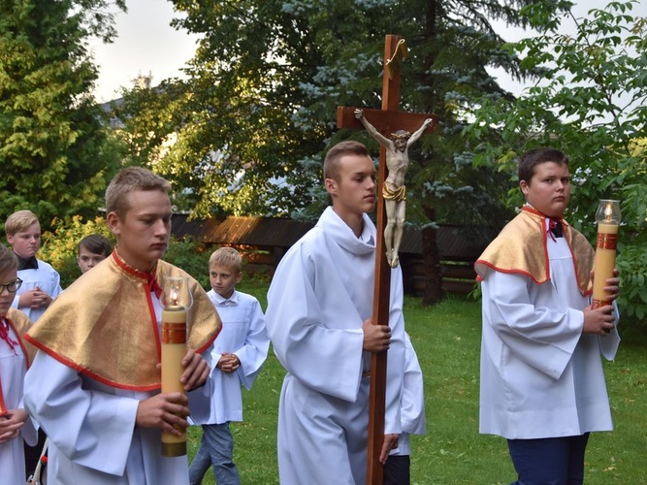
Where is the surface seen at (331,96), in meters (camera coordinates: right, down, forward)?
(0.16, -3.01, 19.70)

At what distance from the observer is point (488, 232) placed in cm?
2031

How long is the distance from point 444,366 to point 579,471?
24.7 feet

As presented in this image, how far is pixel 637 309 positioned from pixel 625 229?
4.60 ft

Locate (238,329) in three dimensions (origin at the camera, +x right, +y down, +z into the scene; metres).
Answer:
(-0.63, 0.64, 7.06)

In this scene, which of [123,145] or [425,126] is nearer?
[425,126]

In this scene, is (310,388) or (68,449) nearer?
(68,449)

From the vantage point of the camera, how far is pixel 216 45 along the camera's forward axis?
2628 cm

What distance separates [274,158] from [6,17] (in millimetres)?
7700

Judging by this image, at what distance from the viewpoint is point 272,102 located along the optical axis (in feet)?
88.6

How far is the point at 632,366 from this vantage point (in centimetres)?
1269

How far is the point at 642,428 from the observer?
9.51m

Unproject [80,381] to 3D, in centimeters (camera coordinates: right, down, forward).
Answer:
(-94, 54, 369)

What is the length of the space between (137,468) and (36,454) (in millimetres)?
3399

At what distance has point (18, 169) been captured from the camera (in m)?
23.0

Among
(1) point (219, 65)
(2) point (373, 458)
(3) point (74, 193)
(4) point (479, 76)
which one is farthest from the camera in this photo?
(1) point (219, 65)

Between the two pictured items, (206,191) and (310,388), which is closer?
(310,388)

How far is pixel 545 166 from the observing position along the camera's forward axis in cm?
507

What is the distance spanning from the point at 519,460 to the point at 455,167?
1384cm

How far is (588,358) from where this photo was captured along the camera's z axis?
17.0ft

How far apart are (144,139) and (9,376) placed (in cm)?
2412

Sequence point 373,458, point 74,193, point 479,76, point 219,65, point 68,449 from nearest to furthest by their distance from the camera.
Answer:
point 68,449
point 373,458
point 479,76
point 74,193
point 219,65

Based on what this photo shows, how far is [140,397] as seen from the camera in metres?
3.76
